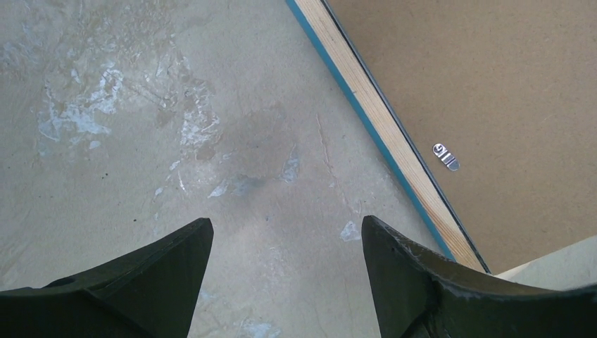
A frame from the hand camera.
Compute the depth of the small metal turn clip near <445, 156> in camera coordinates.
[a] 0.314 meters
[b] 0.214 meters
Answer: [b] 0.214 meters
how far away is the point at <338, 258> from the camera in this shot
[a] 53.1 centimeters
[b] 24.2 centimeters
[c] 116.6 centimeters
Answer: [b] 24.2 centimeters
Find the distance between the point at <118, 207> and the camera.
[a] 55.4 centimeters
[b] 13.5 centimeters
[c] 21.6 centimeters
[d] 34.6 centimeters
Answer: [c] 21.6 centimeters
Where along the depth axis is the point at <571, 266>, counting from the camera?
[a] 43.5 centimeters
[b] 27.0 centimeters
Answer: [b] 27.0 centimeters
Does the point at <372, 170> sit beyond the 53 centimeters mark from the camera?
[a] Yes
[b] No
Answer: [b] No
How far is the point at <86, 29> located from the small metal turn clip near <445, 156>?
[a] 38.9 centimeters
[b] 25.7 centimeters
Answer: [b] 25.7 centimeters
